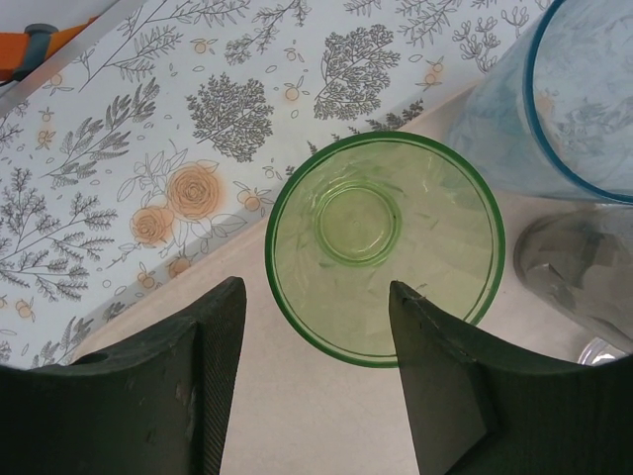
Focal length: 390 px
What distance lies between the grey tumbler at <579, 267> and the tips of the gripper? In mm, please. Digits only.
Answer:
134
